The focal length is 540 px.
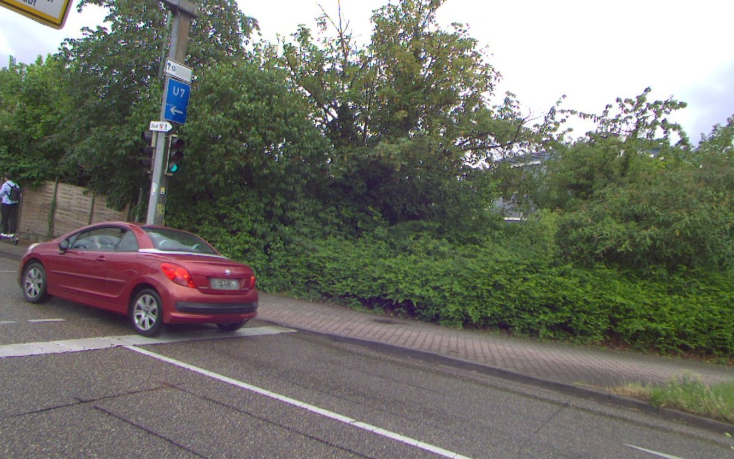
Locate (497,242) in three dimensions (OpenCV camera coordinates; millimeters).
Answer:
(3491, 343, 14327)

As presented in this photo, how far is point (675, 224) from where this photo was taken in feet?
37.9

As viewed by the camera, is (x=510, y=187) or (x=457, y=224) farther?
(x=510, y=187)

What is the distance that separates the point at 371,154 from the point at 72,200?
10.0 meters

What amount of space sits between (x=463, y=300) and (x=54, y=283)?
768 centimetres

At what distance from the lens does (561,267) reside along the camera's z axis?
11.7 metres

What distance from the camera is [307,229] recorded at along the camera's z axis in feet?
42.4

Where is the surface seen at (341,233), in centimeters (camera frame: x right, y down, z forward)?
(-61, 9, 1334)

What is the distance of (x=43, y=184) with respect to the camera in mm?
17757

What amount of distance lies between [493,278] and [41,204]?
14.9 meters

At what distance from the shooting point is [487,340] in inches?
406

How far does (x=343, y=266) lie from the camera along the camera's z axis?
40.7 ft

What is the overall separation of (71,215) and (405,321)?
11737 mm

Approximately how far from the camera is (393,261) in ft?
39.9

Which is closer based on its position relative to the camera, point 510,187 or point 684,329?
point 684,329

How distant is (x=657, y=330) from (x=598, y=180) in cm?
484

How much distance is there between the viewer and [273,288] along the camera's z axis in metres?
7.57

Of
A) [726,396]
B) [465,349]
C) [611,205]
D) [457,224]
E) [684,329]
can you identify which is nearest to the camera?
[726,396]

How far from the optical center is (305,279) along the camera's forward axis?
42.5 feet

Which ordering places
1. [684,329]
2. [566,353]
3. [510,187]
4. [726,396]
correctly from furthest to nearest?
[510,187]
[684,329]
[566,353]
[726,396]

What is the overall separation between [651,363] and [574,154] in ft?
21.1

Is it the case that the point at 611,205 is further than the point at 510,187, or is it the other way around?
the point at 510,187

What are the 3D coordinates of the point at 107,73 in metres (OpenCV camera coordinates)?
(-6.84, -3.96, 14.54)
